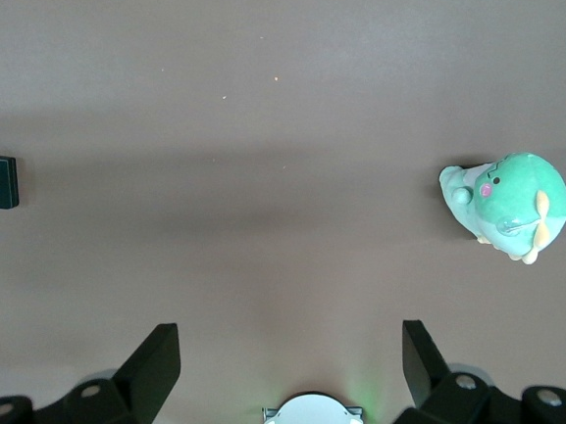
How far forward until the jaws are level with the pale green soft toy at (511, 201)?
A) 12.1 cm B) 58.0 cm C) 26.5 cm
C)
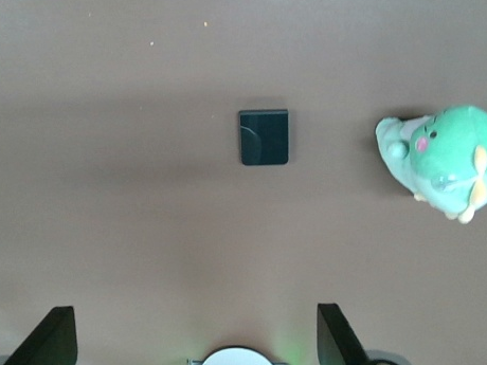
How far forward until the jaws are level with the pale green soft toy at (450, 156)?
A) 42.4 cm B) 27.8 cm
B)
